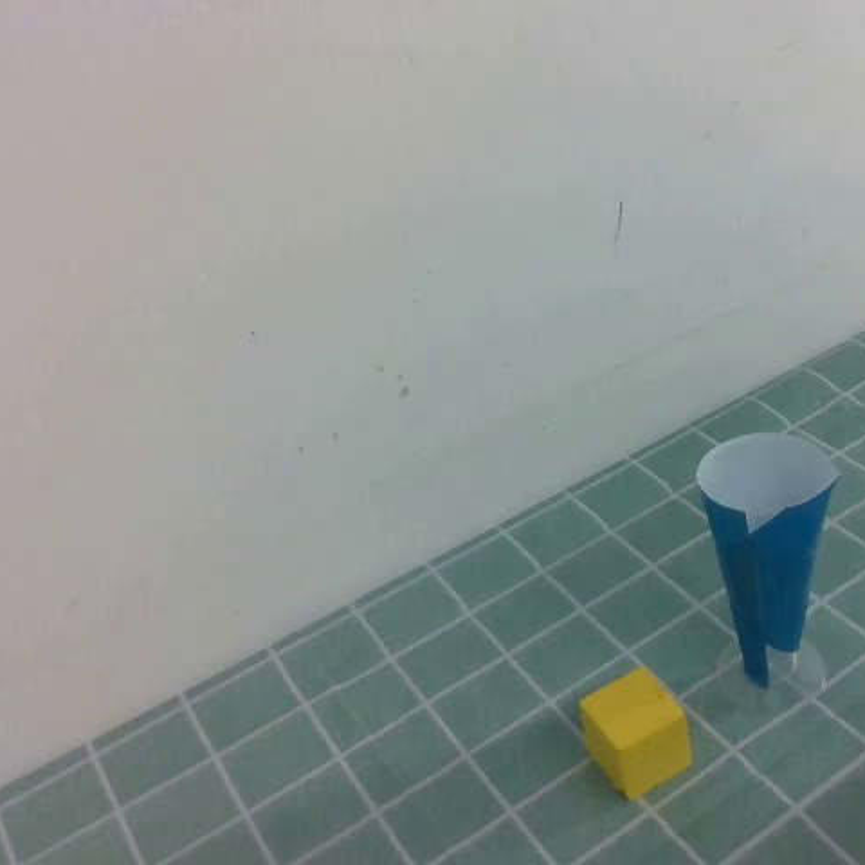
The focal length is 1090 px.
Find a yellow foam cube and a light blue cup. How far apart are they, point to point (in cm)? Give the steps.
Yellow foam cube: at (633, 721), depth ≈ 49.3 cm
Light blue cup: at (764, 482), depth ≈ 48.9 cm
Difference in the image plane ≈ 12.3 cm
Depth difference = 49.3 - 48.9 = 0.4 cm
Distance = sqrt(difference in the image plane^2 + depth difference^2) = sqrt(12.3^2 + 0.4^2) = 12.3 cm
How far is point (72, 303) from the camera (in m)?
0.484
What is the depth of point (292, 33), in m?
0.488
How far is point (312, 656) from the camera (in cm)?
61.2
